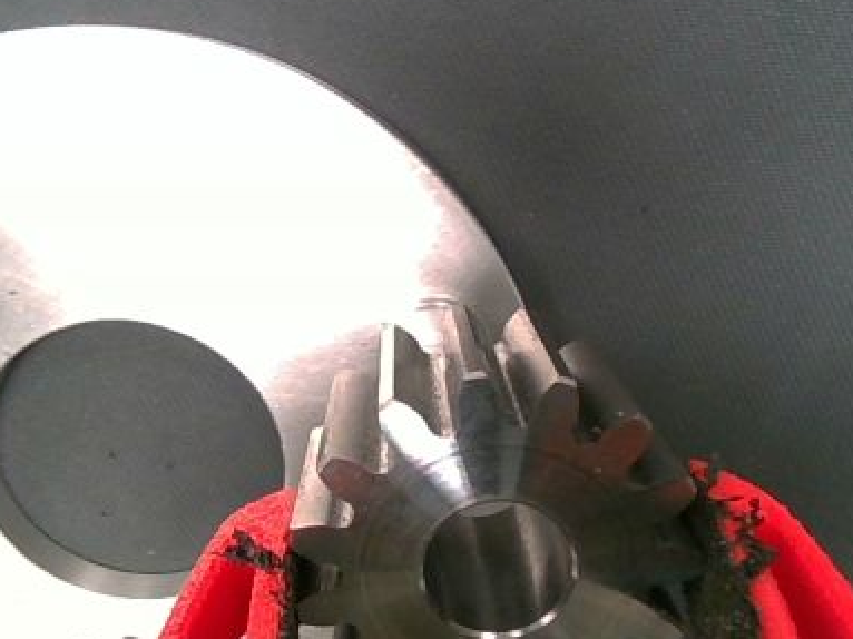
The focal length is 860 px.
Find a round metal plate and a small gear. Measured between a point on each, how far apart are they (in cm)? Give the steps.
Round metal plate: pixel (110, 174), depth ~ 12.3 cm
Small gear: pixel (491, 499), depth ~ 8.2 cm
Difference across the image ~ 6.3 cm
Depth difference = 12.3 - 8.2 = 4.1 cm
Total distance = sqrt(difference across the image**2 + depth difference**2) = sqrt(6.3**2 + 4.1**2) = 7.5 cm
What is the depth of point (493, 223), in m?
0.135
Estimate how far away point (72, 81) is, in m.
0.120
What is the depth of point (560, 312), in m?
0.139
